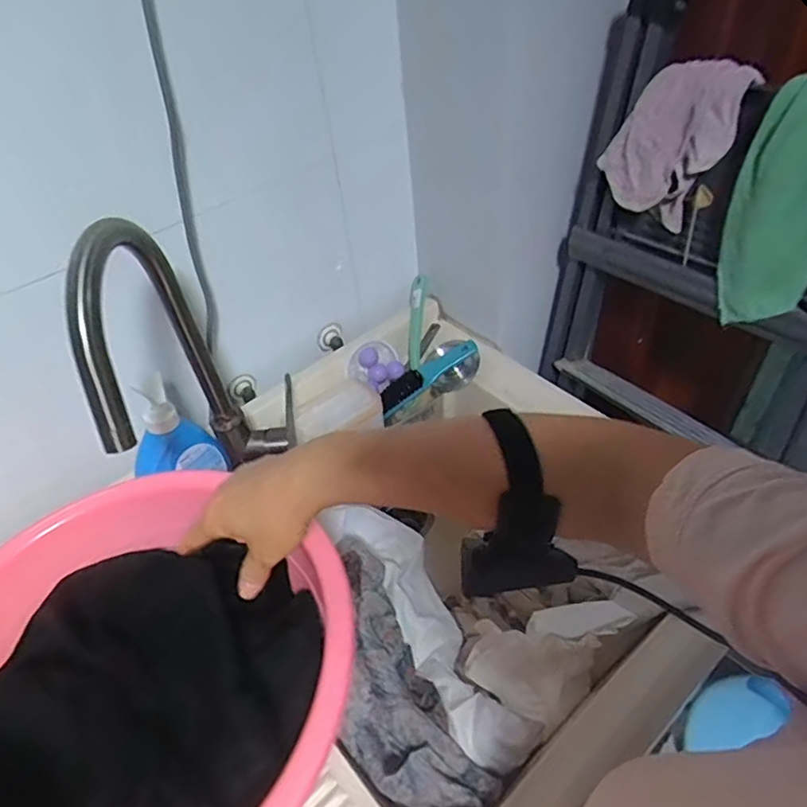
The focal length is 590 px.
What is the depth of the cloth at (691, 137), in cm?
63.6
